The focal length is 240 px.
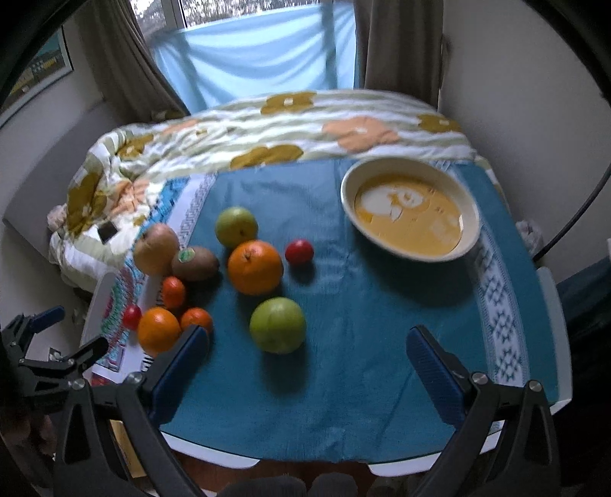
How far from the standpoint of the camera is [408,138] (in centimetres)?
74.0

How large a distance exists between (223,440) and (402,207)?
1.193ft

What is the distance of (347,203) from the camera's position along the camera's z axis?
27.9 centimetres

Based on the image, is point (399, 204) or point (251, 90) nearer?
point (399, 204)

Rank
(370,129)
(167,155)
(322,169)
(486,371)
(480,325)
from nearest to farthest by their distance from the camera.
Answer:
(486,371) → (480,325) → (322,169) → (370,129) → (167,155)

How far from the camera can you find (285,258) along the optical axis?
273mm

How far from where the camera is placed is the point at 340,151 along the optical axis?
71.8 centimetres

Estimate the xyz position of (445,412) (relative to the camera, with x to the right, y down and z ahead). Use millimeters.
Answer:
(53, 58, 63)

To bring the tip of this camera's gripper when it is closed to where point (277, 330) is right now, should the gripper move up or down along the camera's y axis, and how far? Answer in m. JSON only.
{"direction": "down", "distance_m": 0.023}

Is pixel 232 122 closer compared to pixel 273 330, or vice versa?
pixel 273 330

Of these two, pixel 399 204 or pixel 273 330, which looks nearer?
pixel 273 330

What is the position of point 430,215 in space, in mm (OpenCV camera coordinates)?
(178, -64, 296)

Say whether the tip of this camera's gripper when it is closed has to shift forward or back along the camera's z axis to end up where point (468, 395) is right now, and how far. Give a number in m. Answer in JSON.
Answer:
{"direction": "back", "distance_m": 0.073}

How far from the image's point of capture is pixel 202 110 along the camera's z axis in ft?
4.298

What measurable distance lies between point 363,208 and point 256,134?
75.1 cm

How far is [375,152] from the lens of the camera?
708 mm

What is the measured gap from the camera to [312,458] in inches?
6.31

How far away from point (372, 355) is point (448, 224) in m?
0.209

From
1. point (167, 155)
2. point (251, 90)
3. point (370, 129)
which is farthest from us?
point (251, 90)

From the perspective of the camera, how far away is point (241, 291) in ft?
0.807

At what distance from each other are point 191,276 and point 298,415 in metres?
0.195

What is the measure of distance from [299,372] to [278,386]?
25mm

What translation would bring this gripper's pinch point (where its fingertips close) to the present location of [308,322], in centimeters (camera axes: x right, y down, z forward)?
(0.1, 2.8, 11.2)

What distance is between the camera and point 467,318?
0.219 metres

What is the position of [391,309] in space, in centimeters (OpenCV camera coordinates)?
(9.2, 5.2, 23.8)

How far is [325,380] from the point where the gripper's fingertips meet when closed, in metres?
0.111

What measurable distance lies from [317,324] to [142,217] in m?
0.750
